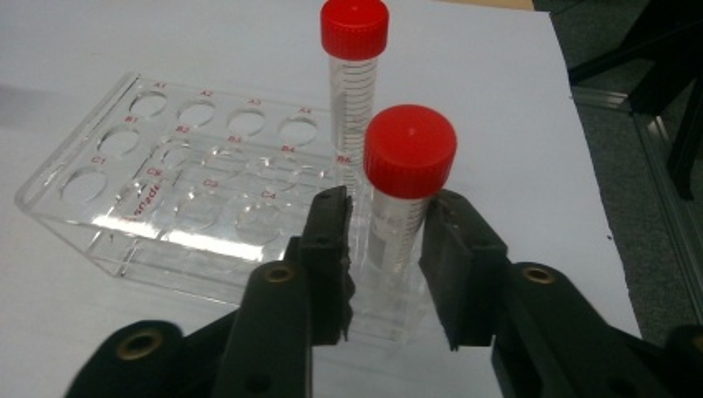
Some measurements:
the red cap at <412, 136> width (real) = 16 mm
